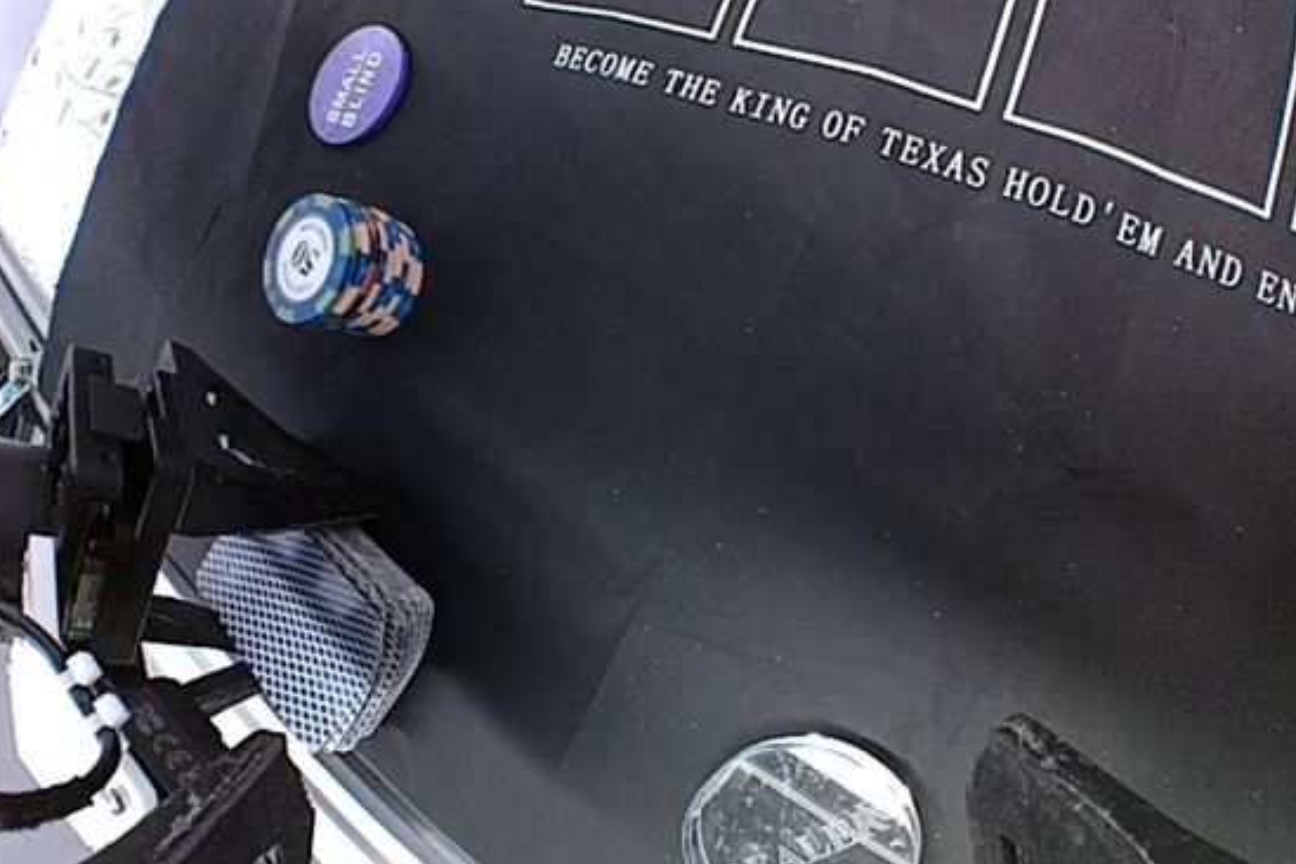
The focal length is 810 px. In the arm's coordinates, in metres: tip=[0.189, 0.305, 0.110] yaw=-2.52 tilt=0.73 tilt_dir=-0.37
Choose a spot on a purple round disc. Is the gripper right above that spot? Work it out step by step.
Purple round disc: pixel (360, 79)
Spot straight below the gripper: (824, 639)
Gap right in the picture ≈ -0.153 m
Gap up in the picture ≈ 0.186 m
Picture right, in the arm's axes = (cos(yaw), sin(yaw)) = (cos(-2.52), sin(-2.52)) = (-0.813, -0.582)
Picture up, in the arm's axes = (-sin(yaw), cos(yaw)) = (0.582, -0.813)
Move = gap right * picture right + gap up * picture up = -0.153 * (-0.813, -0.582) + 0.186 * (0.582, -0.813) = (0.233, -0.062) m
Goal = tip + move = (0.189, 0.305) + (0.233, -0.062) = (0.422, 0.243) m
Distance to move = sqrt(0.233^2 + (-0.062)^2) = 0.241 m
Lined up (within 0.02 m)? 0.241 >= 0.02, so no
